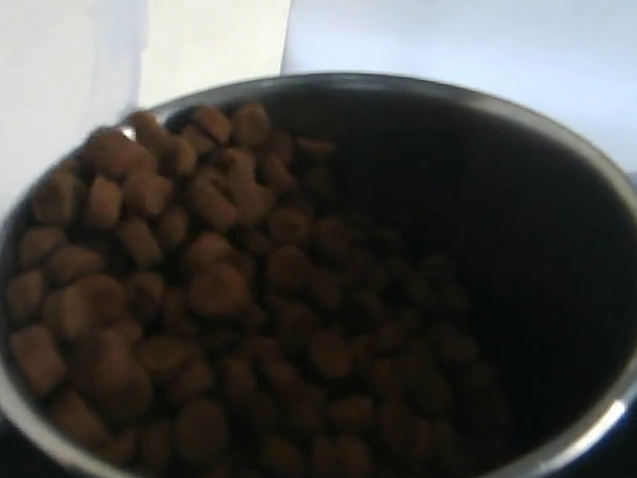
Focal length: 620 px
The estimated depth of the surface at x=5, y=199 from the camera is 32.5 centimeters.
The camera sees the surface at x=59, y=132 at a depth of 34.6 centimeters.
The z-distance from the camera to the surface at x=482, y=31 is 47.8 centimeters.
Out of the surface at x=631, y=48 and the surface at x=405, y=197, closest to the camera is the surface at x=405, y=197.
